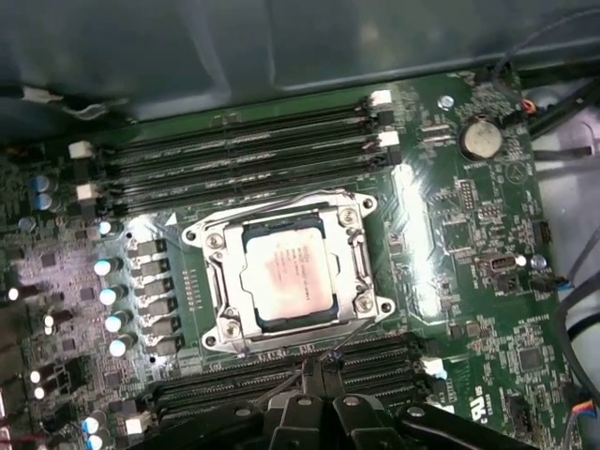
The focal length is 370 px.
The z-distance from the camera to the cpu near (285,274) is 0.190m.
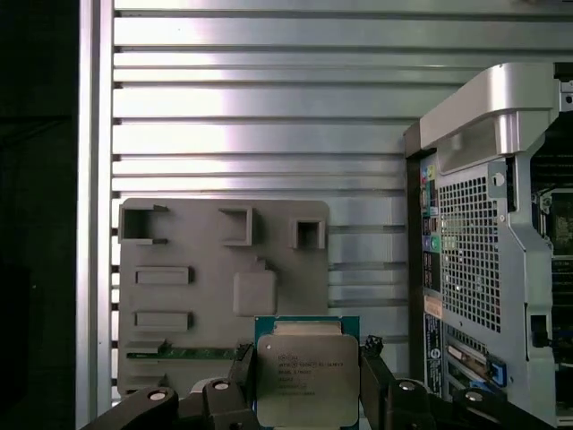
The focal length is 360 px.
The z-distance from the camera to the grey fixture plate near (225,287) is 0.373m.
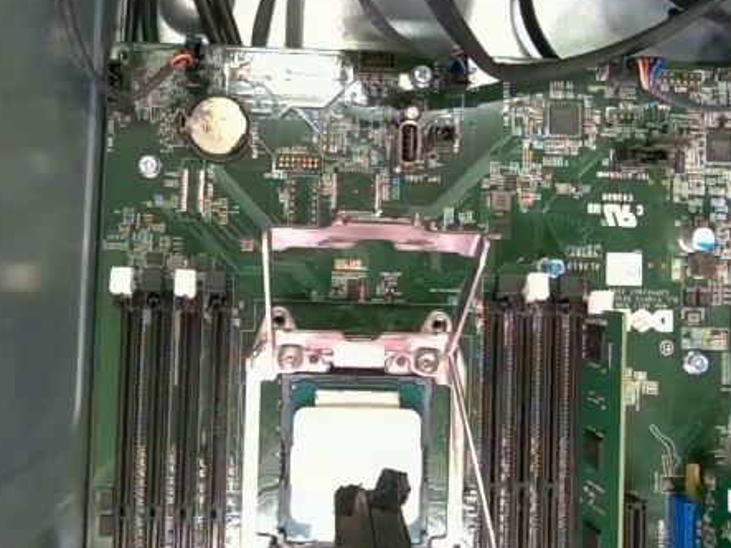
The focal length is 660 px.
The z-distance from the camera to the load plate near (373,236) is 0.230m.
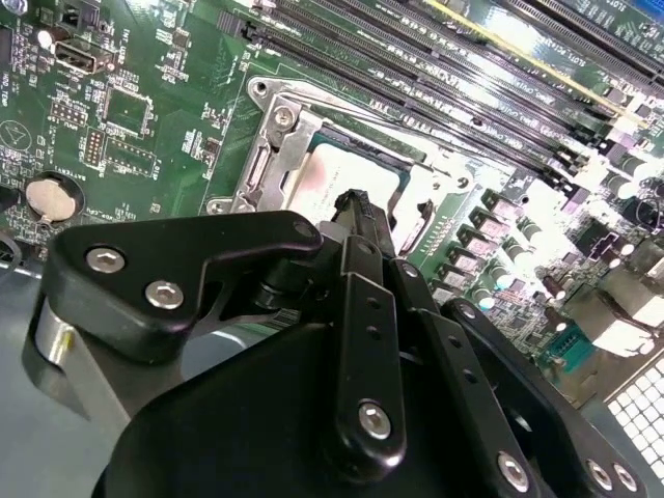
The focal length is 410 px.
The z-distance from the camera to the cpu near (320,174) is 0.171m.
